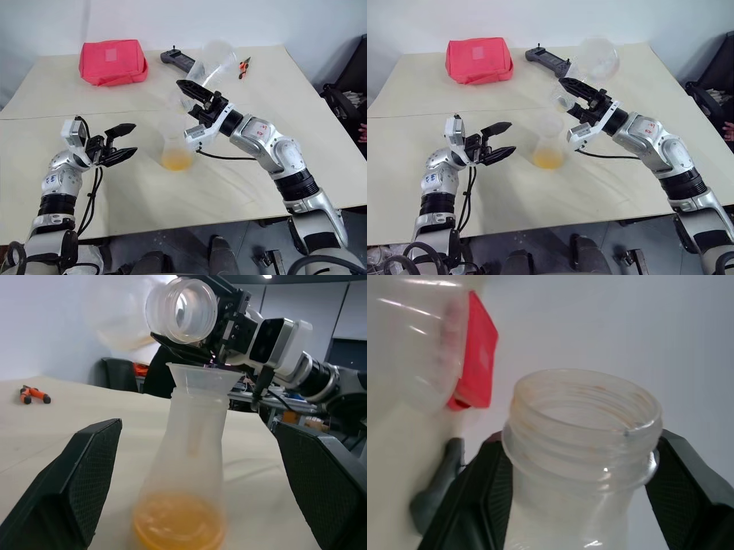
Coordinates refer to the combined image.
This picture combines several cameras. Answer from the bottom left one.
Tell me how far into the scene the nearly invisible funnel at (204, 374) sits, measured from the camera.
That's 15.8 cm.
How much extra depth does pixel (221, 288) have over pixel (95, 473)?
Pixel (221, 288) is farther by 13.4 cm.
When you look at this photo, can you tell me which of the two, pixel (298, 350) or pixel (78, 457), is positioned farther away from the camera that took it?
The more distant is pixel (298, 350).
